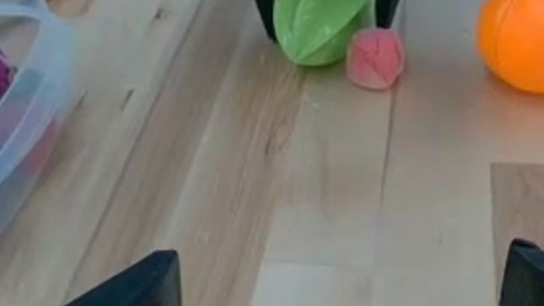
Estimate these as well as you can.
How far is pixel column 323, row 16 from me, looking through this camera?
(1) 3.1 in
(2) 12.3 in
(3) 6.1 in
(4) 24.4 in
(2) 12.3 in
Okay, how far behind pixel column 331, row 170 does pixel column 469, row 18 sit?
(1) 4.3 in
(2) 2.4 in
(2) 2.4 in
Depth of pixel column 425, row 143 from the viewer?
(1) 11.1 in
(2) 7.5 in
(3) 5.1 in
(1) 11.1 in
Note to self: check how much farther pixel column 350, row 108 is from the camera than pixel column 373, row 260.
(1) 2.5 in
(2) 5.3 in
(1) 2.5 in
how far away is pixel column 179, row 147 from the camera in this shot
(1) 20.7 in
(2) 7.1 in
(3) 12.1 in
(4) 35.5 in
(3) 12.1 in
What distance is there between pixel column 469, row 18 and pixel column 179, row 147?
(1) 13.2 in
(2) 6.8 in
(2) 6.8 in
